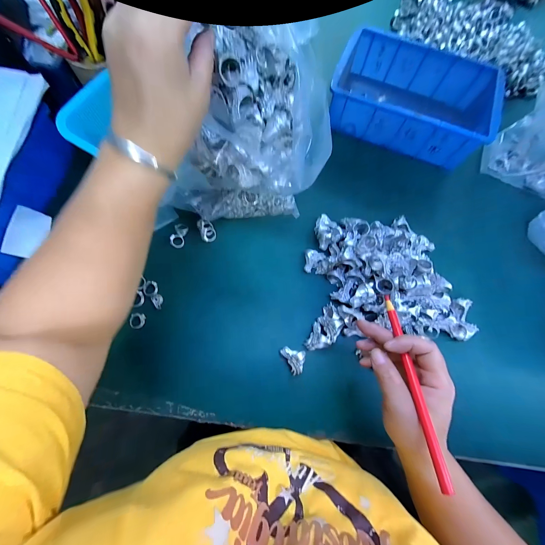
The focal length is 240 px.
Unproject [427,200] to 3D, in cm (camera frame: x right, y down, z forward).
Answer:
(31.2, -14.6, 48.6)

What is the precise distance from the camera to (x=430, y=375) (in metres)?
0.222

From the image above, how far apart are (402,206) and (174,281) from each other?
440mm

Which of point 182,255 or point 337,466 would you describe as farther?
point 182,255

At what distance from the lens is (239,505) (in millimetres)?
172

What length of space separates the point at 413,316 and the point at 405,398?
175 millimetres

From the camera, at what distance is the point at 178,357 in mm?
353

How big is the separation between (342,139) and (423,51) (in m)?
0.236

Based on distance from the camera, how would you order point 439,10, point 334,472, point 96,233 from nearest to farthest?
point 96,233, point 334,472, point 439,10

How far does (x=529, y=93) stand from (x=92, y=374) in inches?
37.85

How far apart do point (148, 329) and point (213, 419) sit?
158 millimetres

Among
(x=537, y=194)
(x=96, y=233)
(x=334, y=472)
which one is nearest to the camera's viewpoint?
(x=96, y=233)

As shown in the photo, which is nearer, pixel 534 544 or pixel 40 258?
pixel 40 258

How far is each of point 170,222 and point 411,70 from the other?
59.7 cm

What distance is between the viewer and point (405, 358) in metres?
0.236

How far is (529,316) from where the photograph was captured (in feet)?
1.302

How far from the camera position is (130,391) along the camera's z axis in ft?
1.076

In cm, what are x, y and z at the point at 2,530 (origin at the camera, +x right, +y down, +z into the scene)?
(-12.4, 11.8, 11.0)

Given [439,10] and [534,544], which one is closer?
[439,10]

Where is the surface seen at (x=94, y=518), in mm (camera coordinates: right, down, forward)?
(-102, 141, 138)

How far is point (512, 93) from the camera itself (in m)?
0.559

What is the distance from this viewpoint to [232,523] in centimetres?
16.0

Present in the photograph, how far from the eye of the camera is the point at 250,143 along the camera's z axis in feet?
0.870
